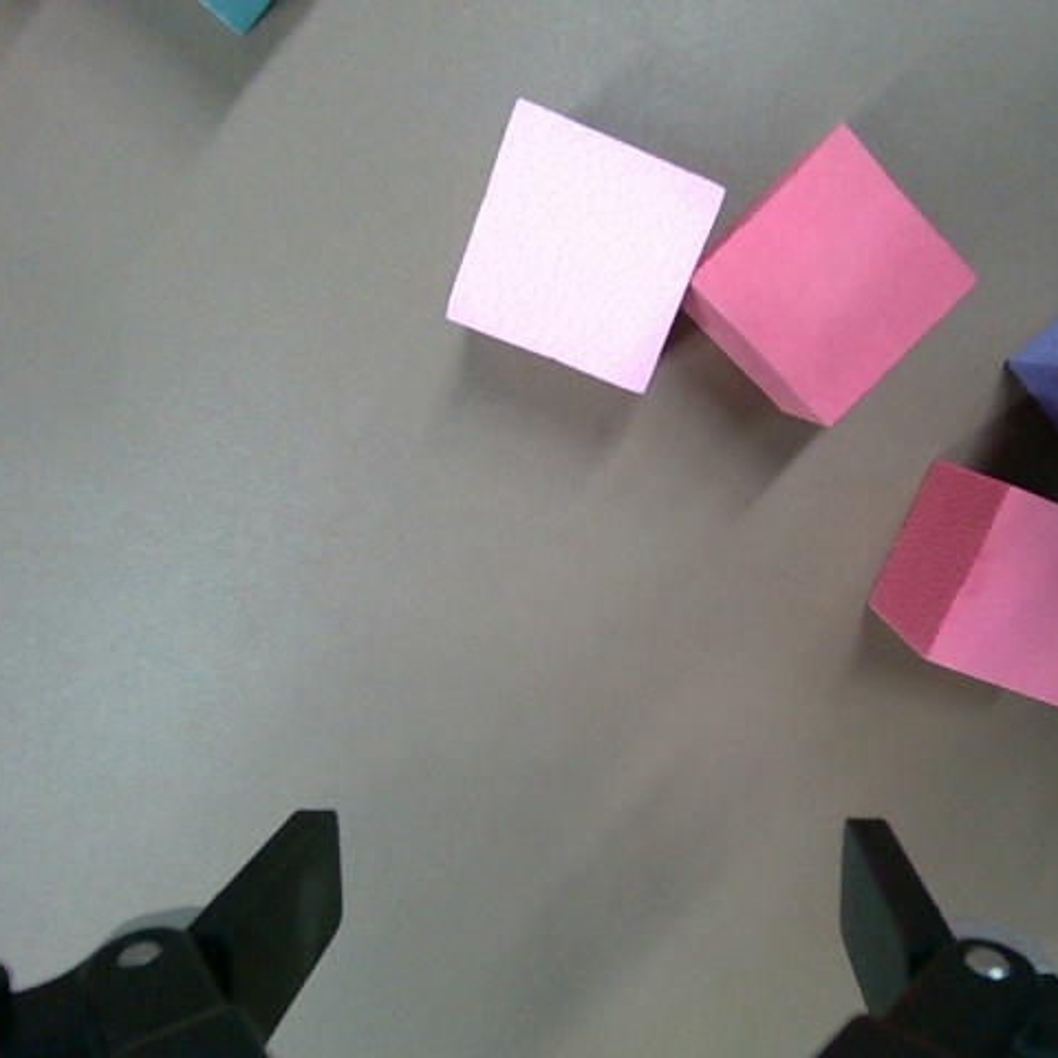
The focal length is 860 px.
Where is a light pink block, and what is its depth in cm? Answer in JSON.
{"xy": [591, 230], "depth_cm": 22.7}
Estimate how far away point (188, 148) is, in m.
0.272
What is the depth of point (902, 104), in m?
0.285
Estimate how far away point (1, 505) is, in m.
0.295
